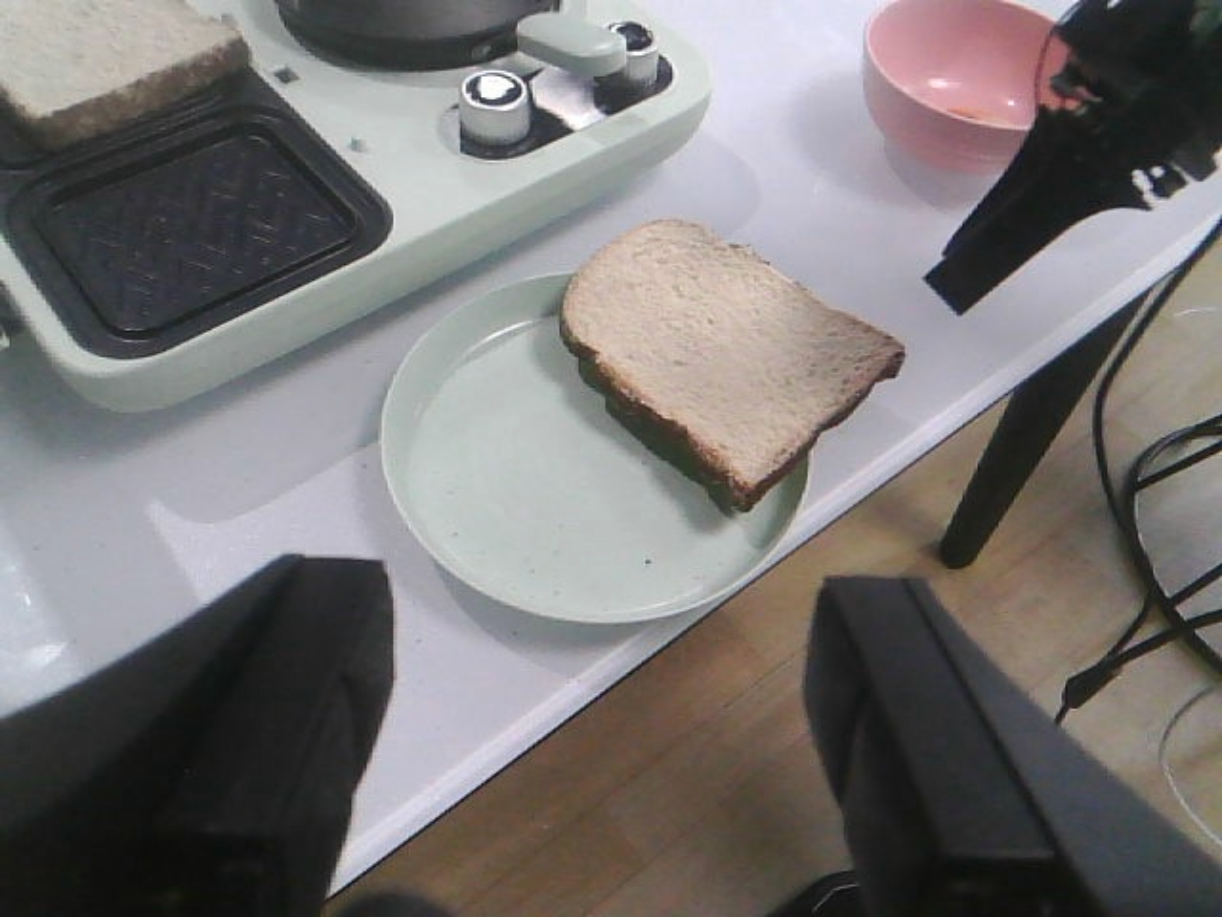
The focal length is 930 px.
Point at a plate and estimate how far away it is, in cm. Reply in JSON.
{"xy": [520, 482], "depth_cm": 40.3}
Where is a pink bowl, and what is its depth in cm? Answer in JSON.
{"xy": [951, 71], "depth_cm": 58.6}
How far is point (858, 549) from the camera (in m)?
1.343
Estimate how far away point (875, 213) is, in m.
0.536
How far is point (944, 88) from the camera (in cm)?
58.7
